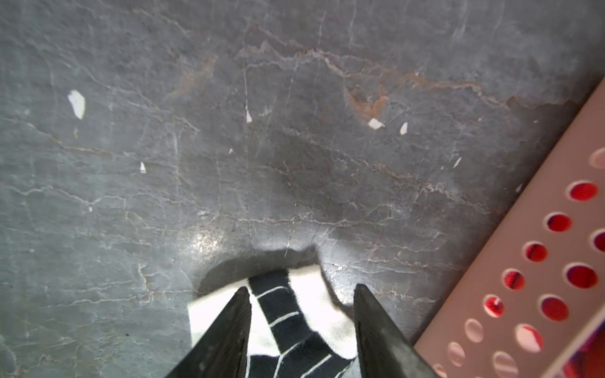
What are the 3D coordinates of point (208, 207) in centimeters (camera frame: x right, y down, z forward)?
(-4.6, 1.2, 10.4)

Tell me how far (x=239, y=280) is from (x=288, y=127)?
80mm

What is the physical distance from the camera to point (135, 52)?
0.088 m

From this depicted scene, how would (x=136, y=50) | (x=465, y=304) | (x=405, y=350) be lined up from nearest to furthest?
(x=405, y=350) → (x=136, y=50) → (x=465, y=304)

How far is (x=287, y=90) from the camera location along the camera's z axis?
9.4 cm

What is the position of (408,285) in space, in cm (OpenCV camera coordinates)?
(6.1, 5.7, 12.2)

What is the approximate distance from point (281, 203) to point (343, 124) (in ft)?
0.152

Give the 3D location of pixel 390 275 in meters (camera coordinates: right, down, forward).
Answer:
(0.050, 0.050, 0.119)

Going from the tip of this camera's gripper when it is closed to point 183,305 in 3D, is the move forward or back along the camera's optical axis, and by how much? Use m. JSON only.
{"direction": "forward", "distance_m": 0.021}

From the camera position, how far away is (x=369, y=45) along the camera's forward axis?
0.092 meters

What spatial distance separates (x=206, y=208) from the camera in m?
0.105

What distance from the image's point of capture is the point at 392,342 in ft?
0.207

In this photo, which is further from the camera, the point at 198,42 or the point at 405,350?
the point at 198,42

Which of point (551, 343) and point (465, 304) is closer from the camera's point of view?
point (551, 343)

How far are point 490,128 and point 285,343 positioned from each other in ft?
0.492

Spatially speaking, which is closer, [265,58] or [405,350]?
[405,350]

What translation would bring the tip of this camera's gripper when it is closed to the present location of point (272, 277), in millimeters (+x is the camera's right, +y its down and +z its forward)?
(-15, -4, 13)

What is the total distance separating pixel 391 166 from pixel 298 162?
46mm

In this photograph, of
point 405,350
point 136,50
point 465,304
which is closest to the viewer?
point 405,350

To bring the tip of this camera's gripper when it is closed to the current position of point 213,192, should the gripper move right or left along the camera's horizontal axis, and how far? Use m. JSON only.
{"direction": "left", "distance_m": 0.043}

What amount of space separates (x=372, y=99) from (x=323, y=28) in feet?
0.115

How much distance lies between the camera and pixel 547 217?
0.309 feet

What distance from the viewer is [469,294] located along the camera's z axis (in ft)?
0.364

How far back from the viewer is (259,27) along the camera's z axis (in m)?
0.088

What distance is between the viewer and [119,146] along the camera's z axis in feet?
0.314

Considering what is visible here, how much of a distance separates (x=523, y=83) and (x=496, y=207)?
5.8 centimetres

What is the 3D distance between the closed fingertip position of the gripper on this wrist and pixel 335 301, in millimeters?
36
